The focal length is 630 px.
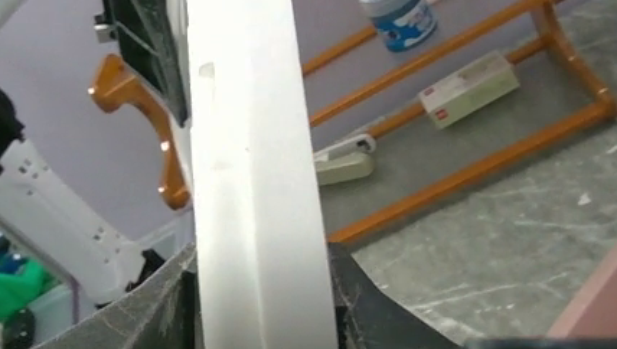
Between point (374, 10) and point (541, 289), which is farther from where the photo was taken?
point (374, 10)

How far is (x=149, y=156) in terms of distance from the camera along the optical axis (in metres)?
0.957

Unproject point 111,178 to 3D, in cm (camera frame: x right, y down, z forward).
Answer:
(-30.9, 0.6, 97.2)

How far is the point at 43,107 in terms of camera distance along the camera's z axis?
34.64 inches

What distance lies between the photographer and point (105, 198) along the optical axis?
38.98 inches

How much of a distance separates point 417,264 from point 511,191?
13.0 centimetres

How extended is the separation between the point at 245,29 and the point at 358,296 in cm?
5.3

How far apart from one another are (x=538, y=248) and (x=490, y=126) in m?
0.203

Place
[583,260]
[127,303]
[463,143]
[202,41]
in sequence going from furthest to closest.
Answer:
[463,143] → [583,260] → [202,41] → [127,303]

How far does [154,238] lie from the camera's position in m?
1.019

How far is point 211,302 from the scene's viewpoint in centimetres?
10.5

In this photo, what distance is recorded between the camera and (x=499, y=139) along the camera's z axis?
0.745 metres

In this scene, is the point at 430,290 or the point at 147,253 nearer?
the point at 430,290

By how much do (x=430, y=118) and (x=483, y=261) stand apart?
0.257 m

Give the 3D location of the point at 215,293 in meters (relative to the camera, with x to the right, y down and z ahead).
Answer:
(-0.016, 0.020, 0.105)

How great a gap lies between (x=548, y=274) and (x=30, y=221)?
0.502 m

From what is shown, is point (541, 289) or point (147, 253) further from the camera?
point (147, 253)

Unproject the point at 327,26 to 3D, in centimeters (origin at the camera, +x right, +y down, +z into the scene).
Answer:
(2.4, -18.9, 80.1)

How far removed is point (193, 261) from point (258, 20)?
0.048m

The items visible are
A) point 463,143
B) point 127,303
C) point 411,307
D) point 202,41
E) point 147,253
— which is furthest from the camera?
point 463,143

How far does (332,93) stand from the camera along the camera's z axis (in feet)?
2.694

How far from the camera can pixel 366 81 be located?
812 millimetres

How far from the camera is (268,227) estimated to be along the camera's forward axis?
0.103 m
